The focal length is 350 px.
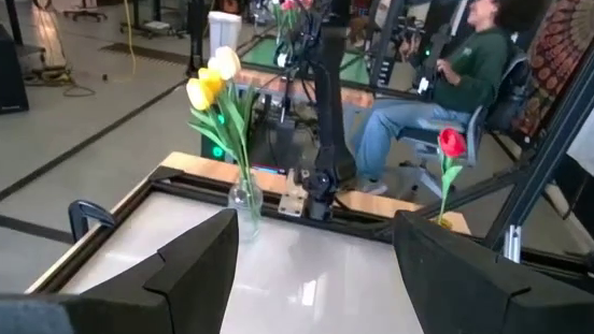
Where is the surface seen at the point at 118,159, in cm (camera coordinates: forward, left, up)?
(248.6, 129.4, 5.5)

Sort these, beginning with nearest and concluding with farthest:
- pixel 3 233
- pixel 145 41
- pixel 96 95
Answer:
1. pixel 3 233
2. pixel 96 95
3. pixel 145 41

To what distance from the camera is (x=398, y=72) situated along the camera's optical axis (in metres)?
1.904

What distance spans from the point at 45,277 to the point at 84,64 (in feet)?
14.673

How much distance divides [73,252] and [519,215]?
79.8 centimetres

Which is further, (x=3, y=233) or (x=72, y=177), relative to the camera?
(x=72, y=177)

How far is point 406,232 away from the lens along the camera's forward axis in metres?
0.097

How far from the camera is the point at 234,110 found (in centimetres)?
55.0

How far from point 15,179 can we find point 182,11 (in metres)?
4.409

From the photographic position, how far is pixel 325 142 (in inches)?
26.47

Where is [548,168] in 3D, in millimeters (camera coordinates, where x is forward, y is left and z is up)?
(614, -438, -2)

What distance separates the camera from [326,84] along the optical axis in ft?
2.071

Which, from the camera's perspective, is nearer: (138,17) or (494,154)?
(494,154)

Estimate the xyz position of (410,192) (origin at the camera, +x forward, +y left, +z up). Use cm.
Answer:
(271.3, -87.3, -19.9)

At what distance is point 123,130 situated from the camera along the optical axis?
2873mm

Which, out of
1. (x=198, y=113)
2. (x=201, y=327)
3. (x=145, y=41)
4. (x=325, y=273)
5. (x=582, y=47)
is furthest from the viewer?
(x=145, y=41)

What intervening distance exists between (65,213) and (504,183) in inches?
83.45

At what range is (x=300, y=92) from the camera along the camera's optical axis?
1.712m

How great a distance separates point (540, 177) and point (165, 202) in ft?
2.378

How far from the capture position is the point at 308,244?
0.699 metres

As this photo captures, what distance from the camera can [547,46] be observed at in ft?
10.335

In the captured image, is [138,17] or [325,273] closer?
[325,273]

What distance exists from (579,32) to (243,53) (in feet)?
8.884
